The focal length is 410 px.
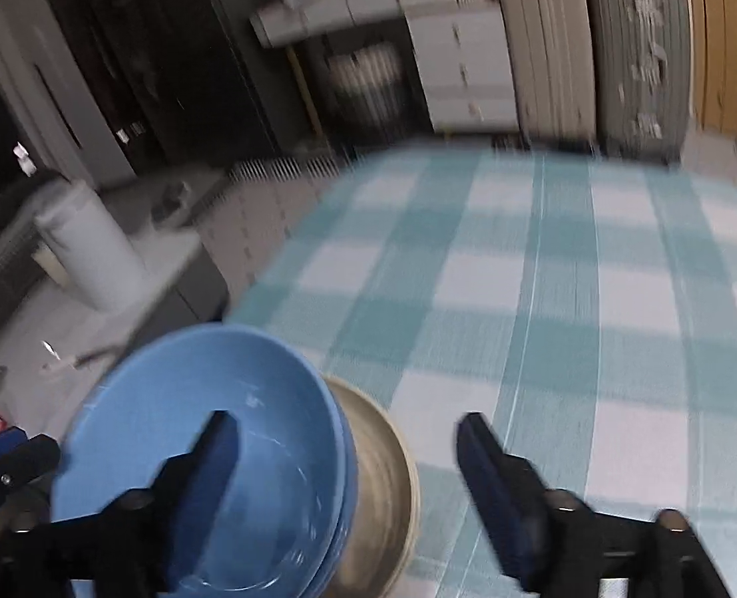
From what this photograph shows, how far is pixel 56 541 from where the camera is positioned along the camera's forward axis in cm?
5.4

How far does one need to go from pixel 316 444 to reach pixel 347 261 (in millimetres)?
271

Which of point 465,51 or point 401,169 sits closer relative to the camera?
point 401,169

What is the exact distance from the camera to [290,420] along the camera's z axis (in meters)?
0.203

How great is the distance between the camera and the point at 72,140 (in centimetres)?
228.0

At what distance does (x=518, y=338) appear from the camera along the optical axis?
311mm

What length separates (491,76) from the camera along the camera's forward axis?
1264mm

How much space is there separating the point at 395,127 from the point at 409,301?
1443 millimetres

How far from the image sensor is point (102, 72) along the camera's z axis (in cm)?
179.6

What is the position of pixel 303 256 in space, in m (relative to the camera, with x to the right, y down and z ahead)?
(-0.074, -0.049, 0.462)

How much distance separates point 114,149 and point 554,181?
9.130 feet

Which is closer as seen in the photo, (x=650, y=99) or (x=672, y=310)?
(x=672, y=310)

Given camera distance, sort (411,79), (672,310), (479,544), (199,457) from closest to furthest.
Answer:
(199,457), (479,544), (672,310), (411,79)

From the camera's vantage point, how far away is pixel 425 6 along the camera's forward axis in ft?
3.773

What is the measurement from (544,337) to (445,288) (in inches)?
4.08

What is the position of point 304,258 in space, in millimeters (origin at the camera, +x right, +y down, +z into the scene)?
(-72, -46, 456)

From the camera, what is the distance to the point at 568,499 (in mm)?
71

